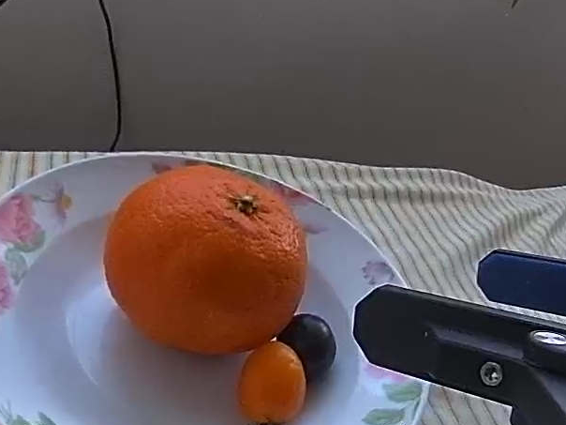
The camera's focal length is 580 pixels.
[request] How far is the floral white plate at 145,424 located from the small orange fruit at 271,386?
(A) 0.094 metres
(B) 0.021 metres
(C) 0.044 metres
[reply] C
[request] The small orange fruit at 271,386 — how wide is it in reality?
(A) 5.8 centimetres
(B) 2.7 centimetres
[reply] B
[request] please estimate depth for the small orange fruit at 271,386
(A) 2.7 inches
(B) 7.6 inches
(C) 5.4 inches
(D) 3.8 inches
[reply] B
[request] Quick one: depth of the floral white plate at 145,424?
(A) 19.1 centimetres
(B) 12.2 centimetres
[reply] A
